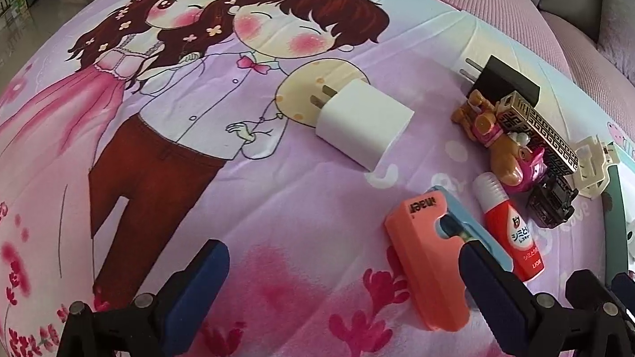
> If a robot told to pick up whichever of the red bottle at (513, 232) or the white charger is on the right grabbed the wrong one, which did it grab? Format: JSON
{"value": "the white charger"}
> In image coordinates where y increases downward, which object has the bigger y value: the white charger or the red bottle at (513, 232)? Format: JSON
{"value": "the red bottle"}
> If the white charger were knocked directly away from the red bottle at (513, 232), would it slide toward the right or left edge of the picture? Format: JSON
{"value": "left"}
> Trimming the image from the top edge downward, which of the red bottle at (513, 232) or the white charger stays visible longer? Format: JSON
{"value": "the red bottle"}
